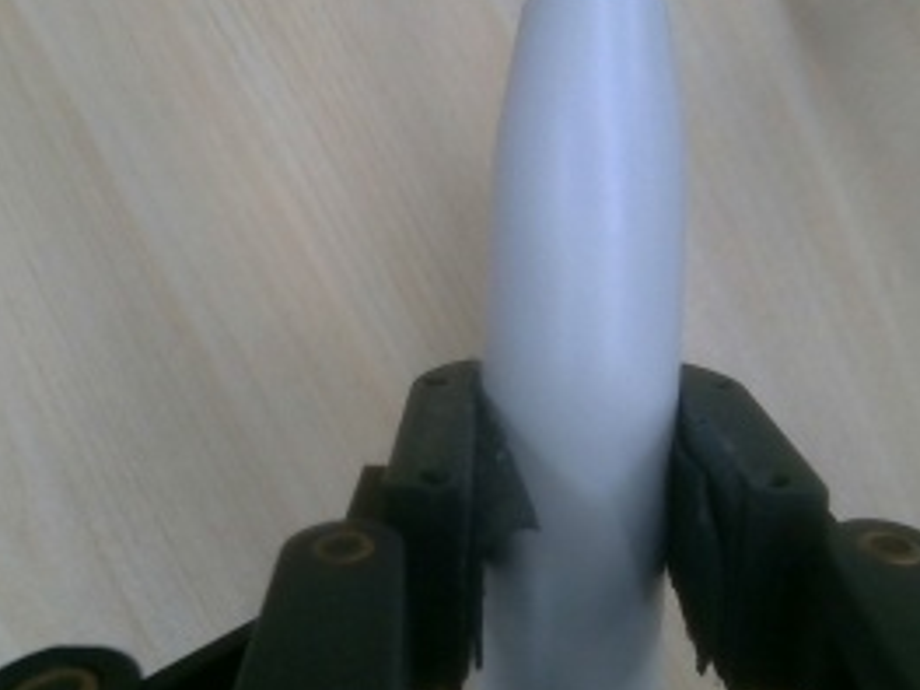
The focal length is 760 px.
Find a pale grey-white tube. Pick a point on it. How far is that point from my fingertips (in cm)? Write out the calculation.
Where the fingertips would meet: at (559, 415), depth ≈ 11.2 cm
Pale grey-white tube: at (589, 155), depth ≈ 8.3 cm
Forward = object depth - fingertip depth = 8.3 - 11.2 = -2.9 cm
Right of the fingertips ≈ 0.1 cm
Down from the fingertips ≈ -3.0 cm
Total distance = sqrt(forward^2 + right^2 + down^2) = sqrt((-2.9)^2 + 0.1^2 + (-3.0)^2) = 4.2 cm
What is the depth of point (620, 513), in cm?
8.5
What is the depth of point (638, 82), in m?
0.083
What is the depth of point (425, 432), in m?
0.082
